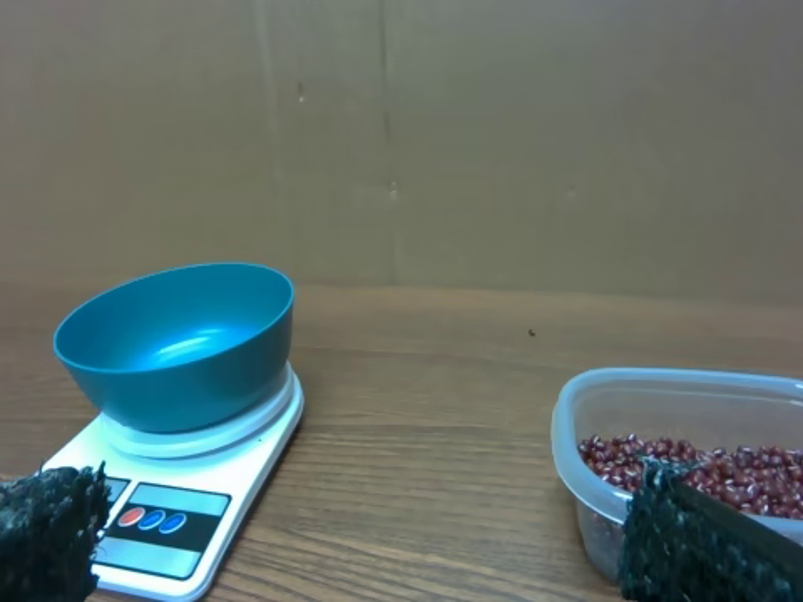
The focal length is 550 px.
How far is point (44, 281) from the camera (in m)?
0.768
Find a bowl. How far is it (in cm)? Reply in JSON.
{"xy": [171, 345], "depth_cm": 45.6}
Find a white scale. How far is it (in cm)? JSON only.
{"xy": [186, 479], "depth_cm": 34.3}
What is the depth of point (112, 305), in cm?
42.8
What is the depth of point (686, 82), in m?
0.492
